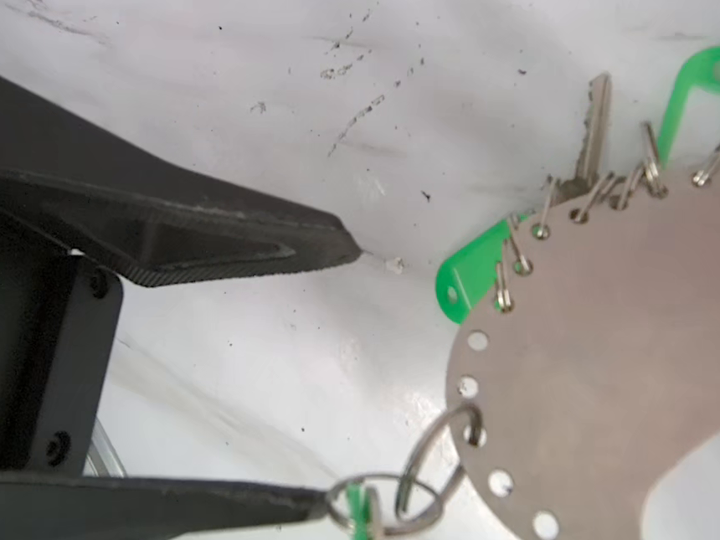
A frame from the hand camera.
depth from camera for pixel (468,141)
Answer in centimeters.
19.2 cm.
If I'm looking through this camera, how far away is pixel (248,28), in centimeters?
23.6 cm.
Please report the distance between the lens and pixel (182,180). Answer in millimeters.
106 mm.
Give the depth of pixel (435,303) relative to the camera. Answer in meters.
0.198 m.
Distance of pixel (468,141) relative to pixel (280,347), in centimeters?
10.7 cm.
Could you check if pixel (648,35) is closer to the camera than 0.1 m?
No.
